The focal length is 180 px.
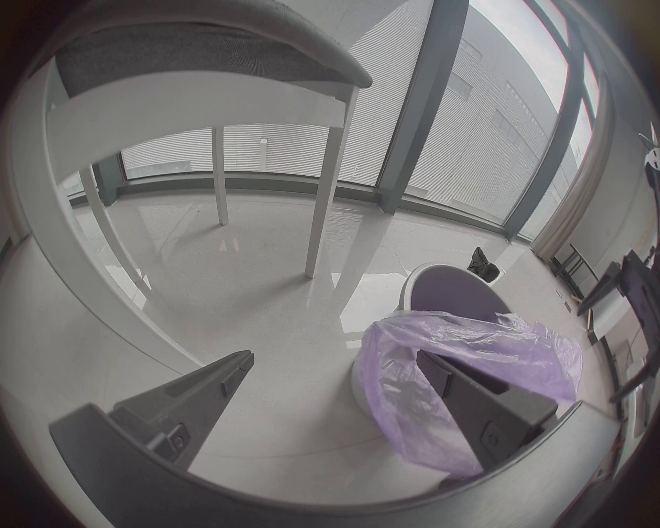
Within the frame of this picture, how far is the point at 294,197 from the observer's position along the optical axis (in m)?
0.773

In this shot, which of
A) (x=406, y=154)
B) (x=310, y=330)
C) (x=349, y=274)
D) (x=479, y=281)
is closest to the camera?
(x=479, y=281)

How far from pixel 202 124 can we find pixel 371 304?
46.4cm

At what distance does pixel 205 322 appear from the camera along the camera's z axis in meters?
0.324

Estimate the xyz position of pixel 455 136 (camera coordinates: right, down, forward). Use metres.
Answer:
(0.680, -0.699, 0.706)

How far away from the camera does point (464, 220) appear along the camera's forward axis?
3.508ft

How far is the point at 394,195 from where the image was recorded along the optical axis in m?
0.793

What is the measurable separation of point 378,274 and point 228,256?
0.452 m

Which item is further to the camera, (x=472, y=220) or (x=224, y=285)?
(x=472, y=220)

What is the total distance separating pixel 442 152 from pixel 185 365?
1.249 m

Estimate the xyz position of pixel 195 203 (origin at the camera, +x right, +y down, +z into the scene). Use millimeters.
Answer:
(-561, -256, 604)

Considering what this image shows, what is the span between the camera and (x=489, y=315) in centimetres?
22.2

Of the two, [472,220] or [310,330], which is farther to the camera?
[472,220]

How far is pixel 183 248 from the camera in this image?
440 mm

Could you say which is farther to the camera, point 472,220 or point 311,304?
point 472,220

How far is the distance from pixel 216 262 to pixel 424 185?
1101 millimetres

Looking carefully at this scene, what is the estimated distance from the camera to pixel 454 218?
1.039 m

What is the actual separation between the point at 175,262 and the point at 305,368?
17.77 inches

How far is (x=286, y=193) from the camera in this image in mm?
789

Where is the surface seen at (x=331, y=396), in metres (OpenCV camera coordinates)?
(0.001, 0.244, 0.284)

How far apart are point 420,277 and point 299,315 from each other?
10.82 inches

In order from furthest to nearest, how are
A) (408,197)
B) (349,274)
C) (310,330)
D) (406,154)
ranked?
(408,197), (406,154), (349,274), (310,330)

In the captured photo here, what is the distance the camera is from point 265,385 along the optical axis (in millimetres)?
273
